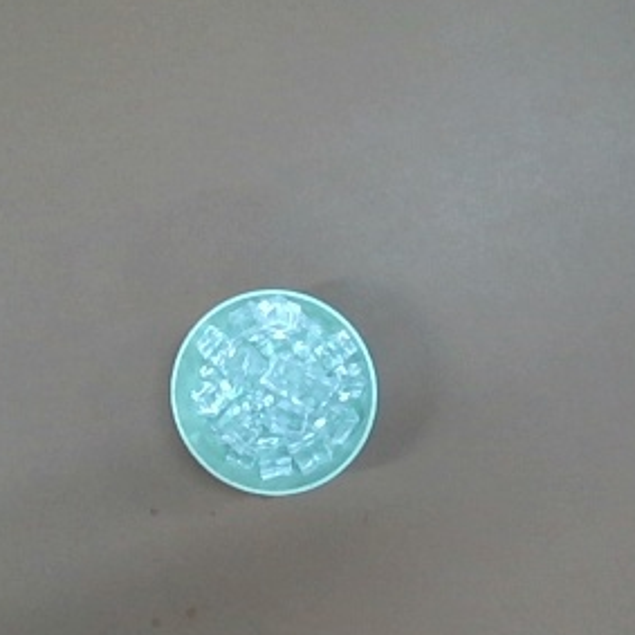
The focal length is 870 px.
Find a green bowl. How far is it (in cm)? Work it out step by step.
Location: (200, 436)
Edge pixels: (171, 392), (375, 392)
Size in the image = 375 - 171 = 204 px
Actual size ~ 13.5 cm
Distance from the camera = focal length * actual size / size in the image = 870 * 13.5 / 204 = 57.6 cm
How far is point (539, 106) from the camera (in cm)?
58.4
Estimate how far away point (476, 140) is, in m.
0.589
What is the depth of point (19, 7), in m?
0.589
